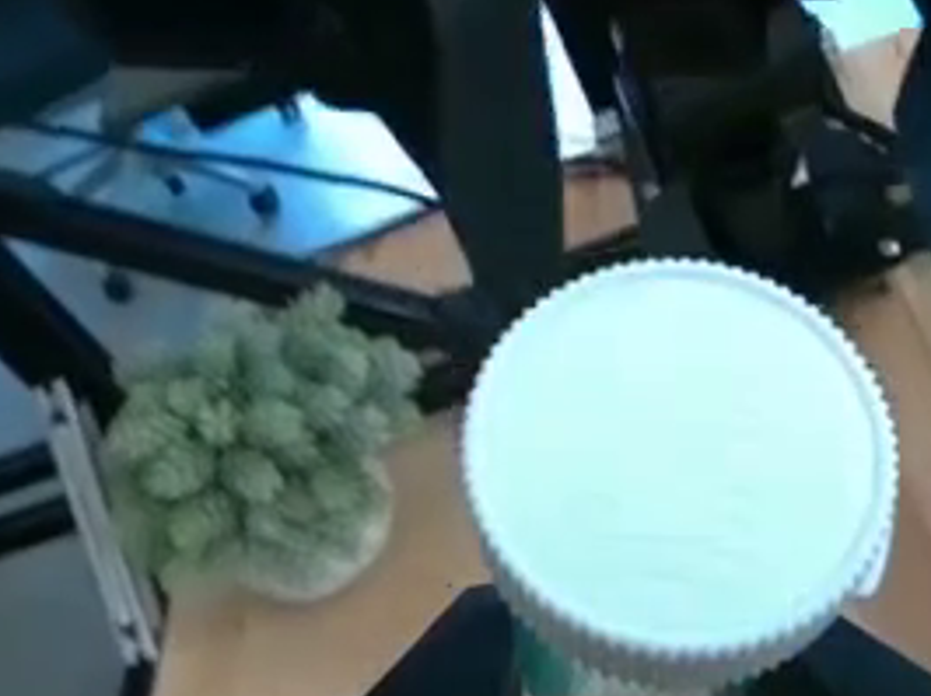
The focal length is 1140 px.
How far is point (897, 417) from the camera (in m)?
0.51
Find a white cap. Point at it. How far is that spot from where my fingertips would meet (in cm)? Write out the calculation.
Where the fingertips would meet: at (639, 628), depth ≈ 10.9 cm
White cap: at (684, 470), depth ≈ 7.0 cm
Forward = object depth - fingertip depth = 7.0 - 10.9 = -3.9 cm
Right of the fingertips ≈ -0.1 cm
Down from the fingertips ≈ -1.6 cm
Straight-line distance = sqrt(forward^2 + right^2 + down^2) = sqrt((-3.9)^2 + (-0.1)^2 + (-1.6)^2) = 4.2 cm
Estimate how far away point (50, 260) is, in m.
0.59
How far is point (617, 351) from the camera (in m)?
0.07
